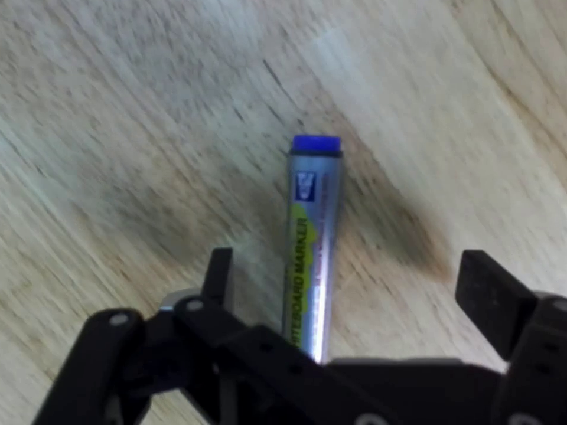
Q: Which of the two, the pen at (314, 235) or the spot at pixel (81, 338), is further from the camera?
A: The farther one is the pen at (314, 235).
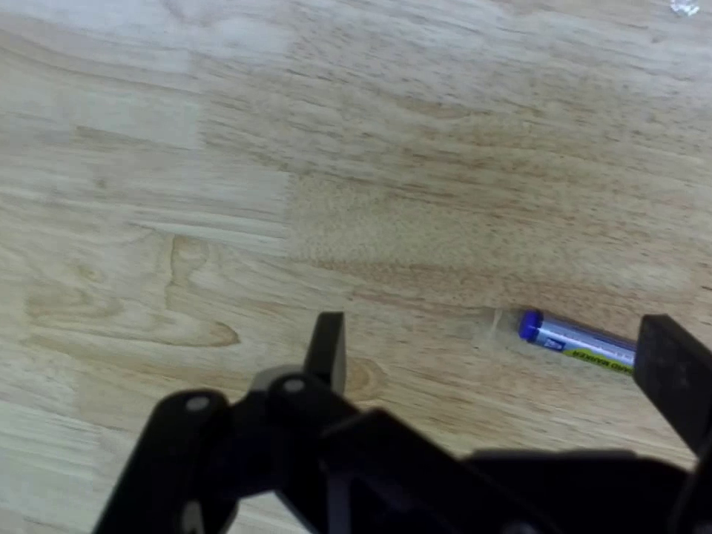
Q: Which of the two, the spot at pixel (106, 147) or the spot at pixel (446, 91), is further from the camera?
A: The farther one is the spot at pixel (106, 147).
